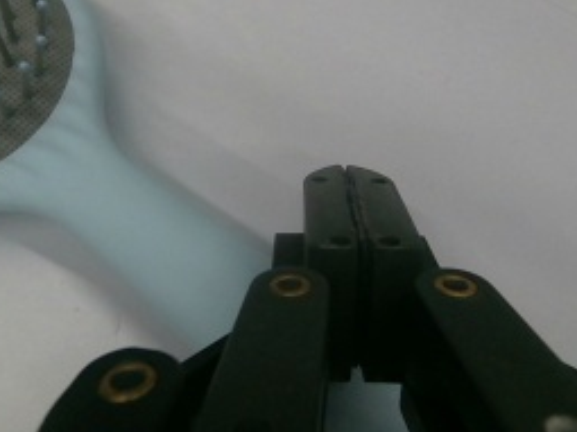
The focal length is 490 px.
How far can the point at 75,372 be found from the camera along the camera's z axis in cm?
11.5

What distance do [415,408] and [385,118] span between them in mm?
92

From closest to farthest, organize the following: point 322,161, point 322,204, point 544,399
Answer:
1. point 544,399
2. point 322,204
3. point 322,161

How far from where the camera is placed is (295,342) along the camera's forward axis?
0.204 ft

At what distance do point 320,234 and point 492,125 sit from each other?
0.303 ft

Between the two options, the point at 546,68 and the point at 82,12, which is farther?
the point at 546,68

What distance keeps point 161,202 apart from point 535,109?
121mm

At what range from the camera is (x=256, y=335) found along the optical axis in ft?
0.208

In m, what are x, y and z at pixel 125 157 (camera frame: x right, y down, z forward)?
(-0.034, -0.013, 0.105)

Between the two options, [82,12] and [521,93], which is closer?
[82,12]

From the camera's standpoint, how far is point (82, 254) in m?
0.123

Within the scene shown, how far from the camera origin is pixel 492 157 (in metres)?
0.146

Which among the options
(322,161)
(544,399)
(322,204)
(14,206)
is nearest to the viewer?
(544,399)

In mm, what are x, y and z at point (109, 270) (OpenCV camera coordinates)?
(-44, 13, 122)

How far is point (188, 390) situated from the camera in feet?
0.201

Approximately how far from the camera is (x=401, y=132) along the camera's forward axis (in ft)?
0.474

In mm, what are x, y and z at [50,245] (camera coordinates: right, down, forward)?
(-58, 7, 123)

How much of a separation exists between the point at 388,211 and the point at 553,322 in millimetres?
75

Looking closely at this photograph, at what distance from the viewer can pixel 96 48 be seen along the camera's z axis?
0.365 feet

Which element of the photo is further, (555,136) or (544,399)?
(555,136)

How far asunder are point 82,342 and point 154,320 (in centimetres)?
2.6

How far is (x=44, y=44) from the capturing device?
0.100m

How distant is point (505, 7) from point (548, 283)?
0.095 metres
